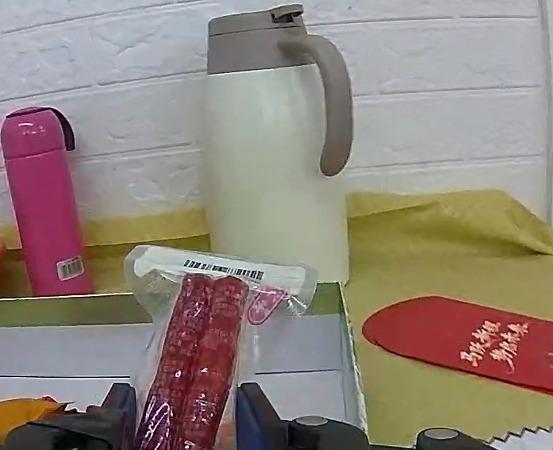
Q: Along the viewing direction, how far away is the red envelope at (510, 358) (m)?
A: Roughly 0.403 m
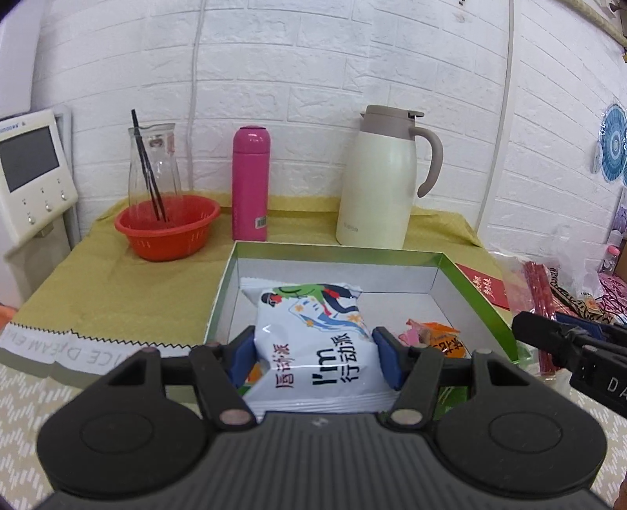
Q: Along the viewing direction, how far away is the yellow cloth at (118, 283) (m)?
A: Roughly 0.345 m
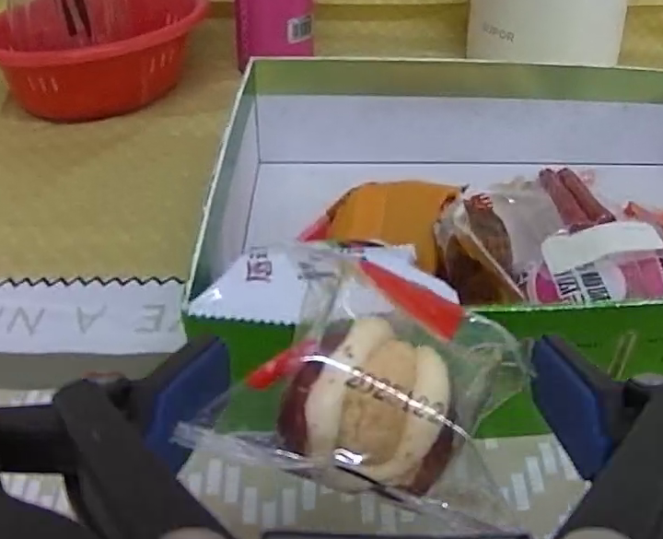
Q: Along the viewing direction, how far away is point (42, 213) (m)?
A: Roughly 0.378 m
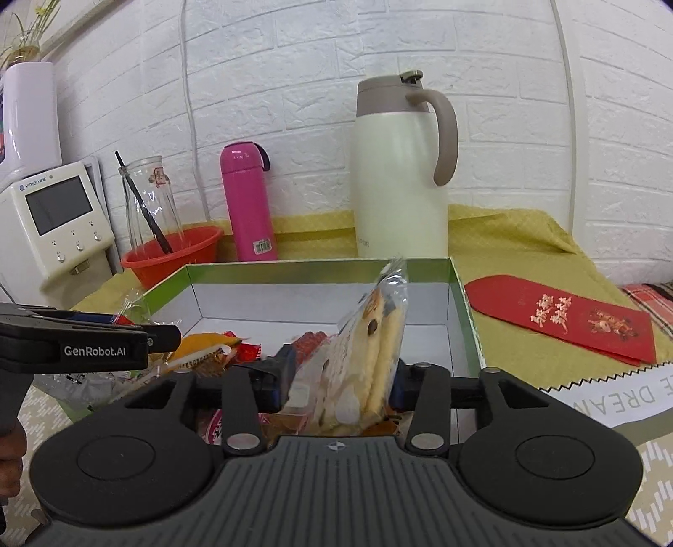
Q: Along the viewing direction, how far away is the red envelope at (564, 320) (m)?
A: Roughly 0.254 m
